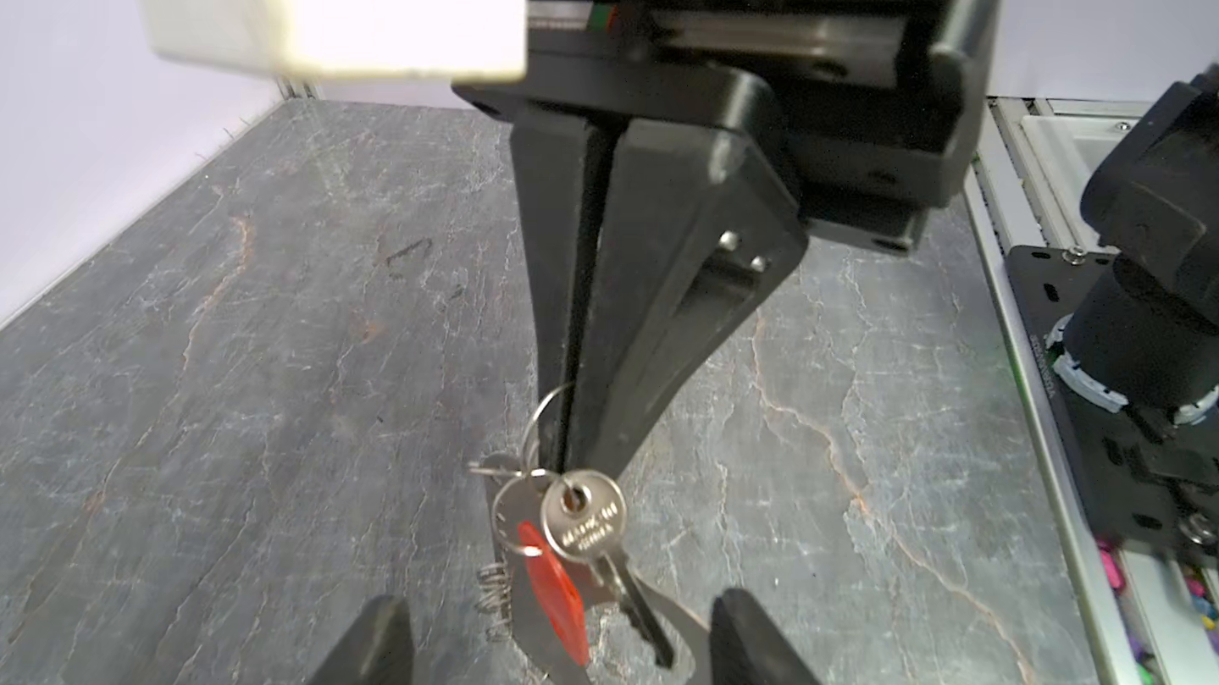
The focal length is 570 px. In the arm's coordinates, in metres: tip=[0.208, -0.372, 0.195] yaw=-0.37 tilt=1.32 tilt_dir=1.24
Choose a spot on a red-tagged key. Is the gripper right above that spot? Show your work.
Red-tagged key: pixel (583, 515)
Going straight down, the gripper lands: below the picture
Gap right in the picture ≈ 0.007 m
Gap up in the picture ≈ 0.026 m
Picture right, in the arm's axes = (cos(yaw), sin(yaw)) = (cos(-0.37), sin(-0.37)) = (0.932, -0.362)
Picture up, in the arm's axes = (-sin(yaw), cos(yaw)) = (0.362, 0.932)
Move = gap right * picture right + gap up * picture up = 0.007 * (0.932, -0.362) + 0.026 * (0.362, 0.932) = (0.016, 0.022) m
Goal = tip + move = (0.208, -0.372) + (0.016, 0.022) = (0.224, -0.350) m
Distance to move = sqrt(0.016^2 + 0.022^2) = 0.027 m
Lined up (within 0.02 m)? 0.027 >= 0.02, so no
